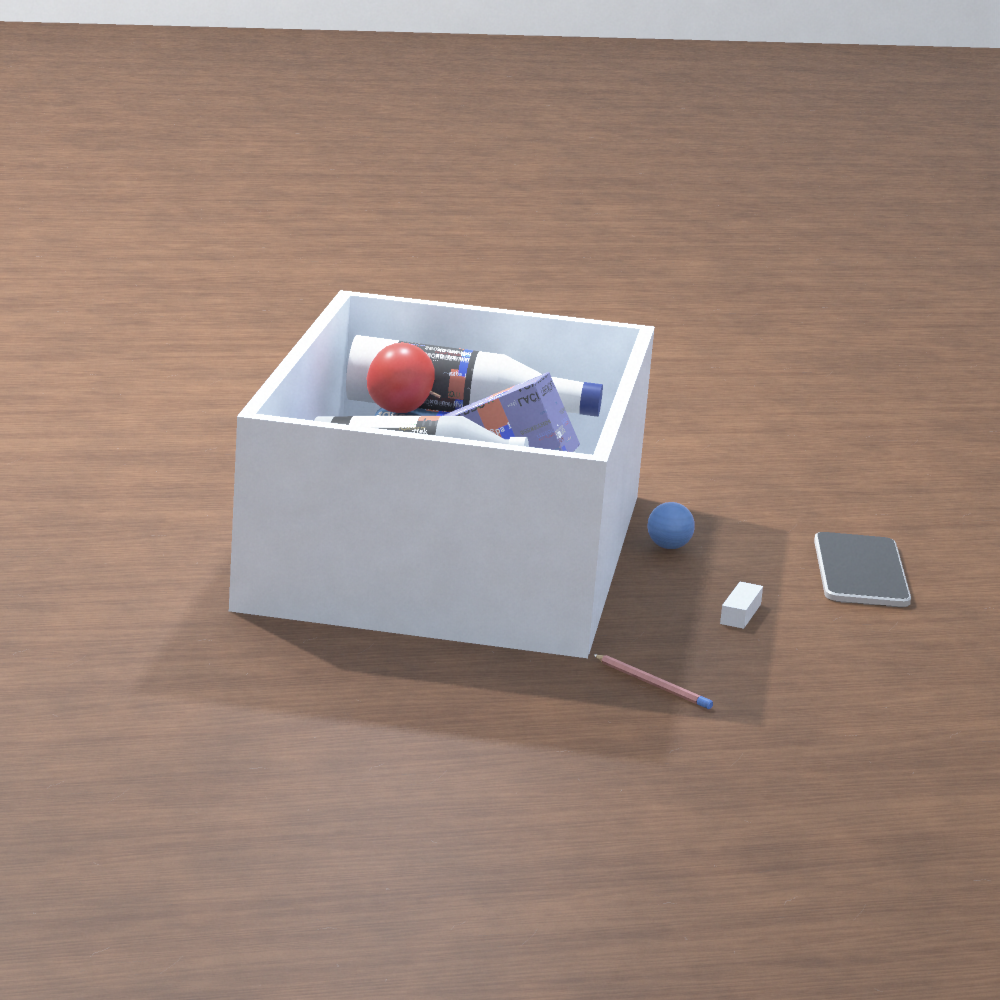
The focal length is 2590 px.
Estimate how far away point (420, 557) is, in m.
2.095
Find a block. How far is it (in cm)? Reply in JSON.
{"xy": [741, 605], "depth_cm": 219.0}
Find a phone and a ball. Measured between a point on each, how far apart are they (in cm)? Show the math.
Phone: at (861, 569), depth ≈ 231.7 cm
Ball: at (671, 525), depth ≈ 232.6 cm
Difference across the image ≈ 17.4 cm
Depth difference = 232.6 − 231.7 = 0.9 cm
Straight-line distance = √(difference across the image² + depth difference²) = √(17.4² + 0.9²) = 17.4 cm
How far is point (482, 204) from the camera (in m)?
3.539
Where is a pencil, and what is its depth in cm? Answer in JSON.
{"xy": [655, 681], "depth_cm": 205.7}
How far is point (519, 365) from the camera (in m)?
2.360
